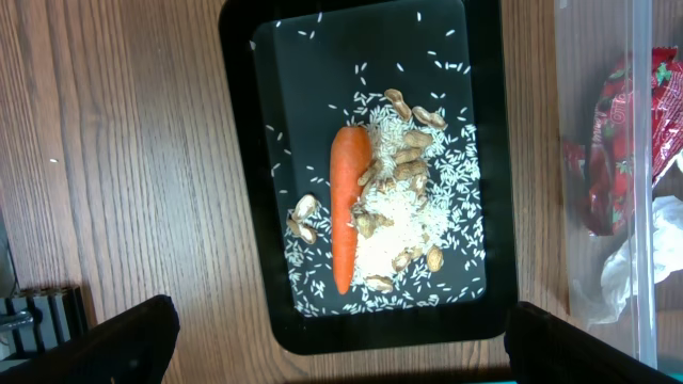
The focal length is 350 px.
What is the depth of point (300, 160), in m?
0.284
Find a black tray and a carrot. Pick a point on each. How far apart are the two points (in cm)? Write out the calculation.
Black tray: pixel (471, 320), depth ≈ 29.5 cm
Carrot: pixel (352, 147), depth ≈ 25.5 cm
Gap in the image plane ≈ 17.5 cm
Depth gap = 29.5 - 25.5 = 4.0 cm
Total distance = √(gap in the image plane² + depth gap²) = √(17.5² + 4.0²) = 18.0 cm
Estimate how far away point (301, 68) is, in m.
0.273
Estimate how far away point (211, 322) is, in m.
0.314
